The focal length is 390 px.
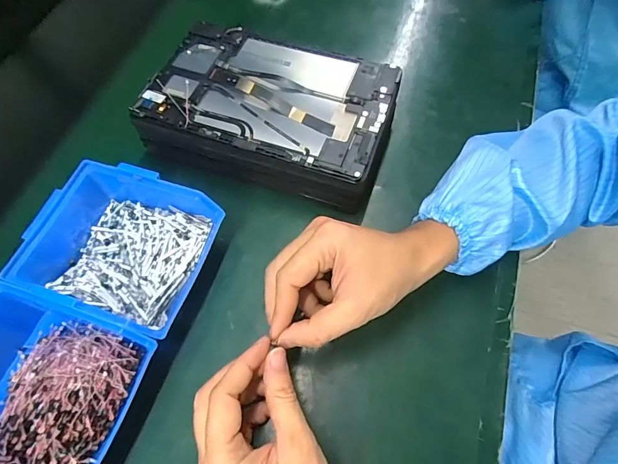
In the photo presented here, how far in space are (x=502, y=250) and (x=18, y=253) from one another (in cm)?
38.7

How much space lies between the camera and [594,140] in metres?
0.321

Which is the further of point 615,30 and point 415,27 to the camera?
point 615,30

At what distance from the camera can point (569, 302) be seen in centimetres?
106.8

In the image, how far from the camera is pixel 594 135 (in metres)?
0.319

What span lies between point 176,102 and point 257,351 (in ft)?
0.848

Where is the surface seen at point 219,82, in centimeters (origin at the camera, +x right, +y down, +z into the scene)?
(-9.2, -15.4, 39.6)

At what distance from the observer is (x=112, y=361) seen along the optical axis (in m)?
0.297

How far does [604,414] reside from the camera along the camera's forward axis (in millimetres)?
345

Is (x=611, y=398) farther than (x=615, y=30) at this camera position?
No

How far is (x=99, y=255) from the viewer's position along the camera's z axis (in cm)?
35.1

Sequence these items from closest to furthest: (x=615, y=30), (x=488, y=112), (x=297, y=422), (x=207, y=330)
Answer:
(x=297, y=422), (x=207, y=330), (x=488, y=112), (x=615, y=30)

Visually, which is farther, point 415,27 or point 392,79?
point 415,27

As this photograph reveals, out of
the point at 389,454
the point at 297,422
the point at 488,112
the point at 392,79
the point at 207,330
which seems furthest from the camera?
the point at 488,112

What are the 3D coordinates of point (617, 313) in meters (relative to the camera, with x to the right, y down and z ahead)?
(0.846, 0.221, 1.059)

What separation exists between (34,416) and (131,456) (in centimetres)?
7.7

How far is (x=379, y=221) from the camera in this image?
1.262 feet

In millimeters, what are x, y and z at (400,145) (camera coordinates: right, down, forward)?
(101, -95, 427)

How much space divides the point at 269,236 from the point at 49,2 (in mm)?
620

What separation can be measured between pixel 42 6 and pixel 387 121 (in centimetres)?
65.2

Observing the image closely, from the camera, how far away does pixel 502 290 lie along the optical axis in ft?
1.142

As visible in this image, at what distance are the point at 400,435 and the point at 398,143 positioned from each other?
28.8cm

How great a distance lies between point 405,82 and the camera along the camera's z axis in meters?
0.459
